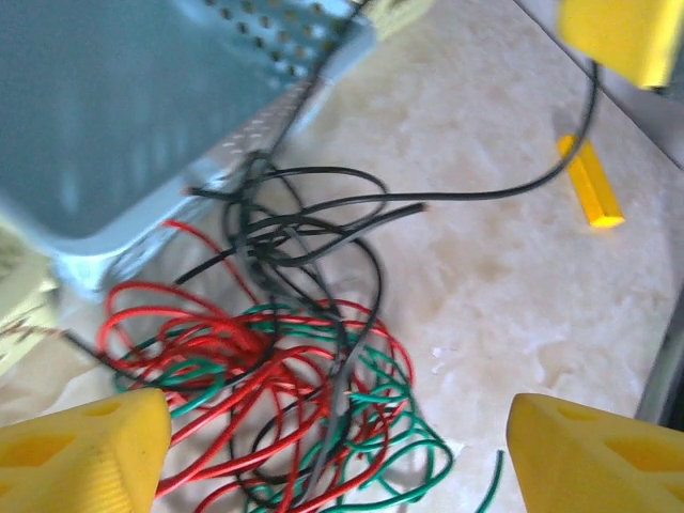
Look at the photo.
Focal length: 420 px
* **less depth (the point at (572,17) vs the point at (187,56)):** point at (572,17)
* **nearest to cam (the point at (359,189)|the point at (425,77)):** point at (359,189)
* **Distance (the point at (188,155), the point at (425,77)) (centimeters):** 23
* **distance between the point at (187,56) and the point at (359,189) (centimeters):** 15
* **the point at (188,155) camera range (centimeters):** 26
